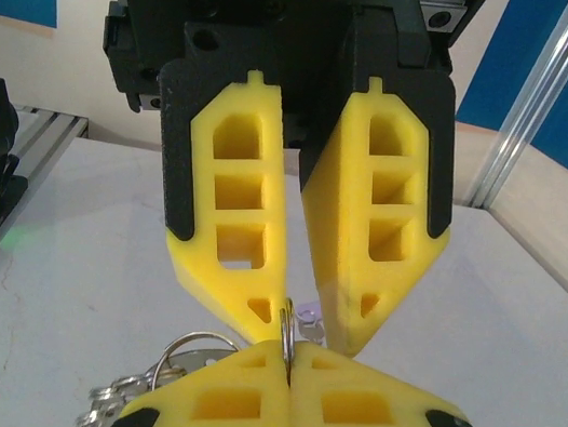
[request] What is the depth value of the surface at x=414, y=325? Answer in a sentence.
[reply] Relative to the camera, the surface at x=414, y=325 sits at a depth of 45.0 cm.
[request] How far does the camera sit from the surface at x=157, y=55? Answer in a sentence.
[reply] The scene depth at the surface at x=157, y=55 is 11.1 cm.
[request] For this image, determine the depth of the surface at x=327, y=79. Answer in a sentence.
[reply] Relative to the camera, the surface at x=327, y=79 sits at a depth of 12.3 cm.
